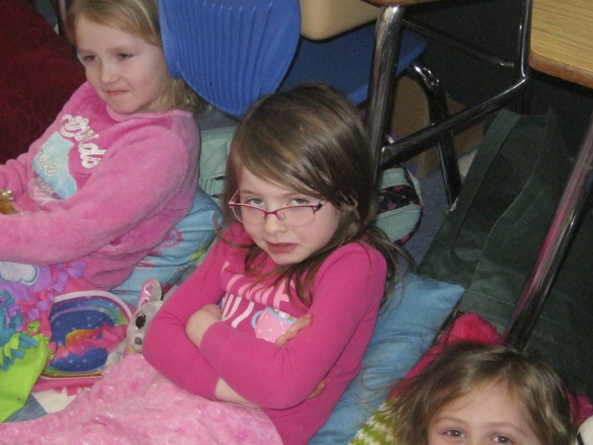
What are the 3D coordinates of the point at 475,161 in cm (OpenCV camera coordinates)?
(39, -13, 168)

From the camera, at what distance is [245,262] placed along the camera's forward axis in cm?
140

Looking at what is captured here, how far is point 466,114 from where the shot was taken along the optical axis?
65.0 inches

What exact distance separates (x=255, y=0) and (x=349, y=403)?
30.9 inches

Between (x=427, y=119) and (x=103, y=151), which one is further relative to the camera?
(x=427, y=119)

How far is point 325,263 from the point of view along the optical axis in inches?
50.9

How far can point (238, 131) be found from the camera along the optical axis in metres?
1.32

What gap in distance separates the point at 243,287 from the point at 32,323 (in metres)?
0.53

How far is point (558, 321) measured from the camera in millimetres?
1533

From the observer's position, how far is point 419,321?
1.53m

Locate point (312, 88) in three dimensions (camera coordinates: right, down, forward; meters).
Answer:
(0.03, -0.23, 1.34)

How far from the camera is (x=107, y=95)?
161cm

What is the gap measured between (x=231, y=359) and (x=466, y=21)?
4.41 feet

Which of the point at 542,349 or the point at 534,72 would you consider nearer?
the point at 542,349

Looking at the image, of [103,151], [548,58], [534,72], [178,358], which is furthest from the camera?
[534,72]

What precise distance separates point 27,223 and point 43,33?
754mm

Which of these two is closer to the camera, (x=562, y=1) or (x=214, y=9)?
(x=562, y=1)

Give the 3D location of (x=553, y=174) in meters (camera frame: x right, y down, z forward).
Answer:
(0.53, -0.10, 1.61)

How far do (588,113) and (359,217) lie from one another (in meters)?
1.04

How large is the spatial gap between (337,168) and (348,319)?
0.25 m

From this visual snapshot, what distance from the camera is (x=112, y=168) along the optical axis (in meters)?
1.55

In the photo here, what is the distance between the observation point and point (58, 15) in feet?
7.70

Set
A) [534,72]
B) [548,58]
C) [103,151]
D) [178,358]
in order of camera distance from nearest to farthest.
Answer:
[548,58], [178,358], [103,151], [534,72]
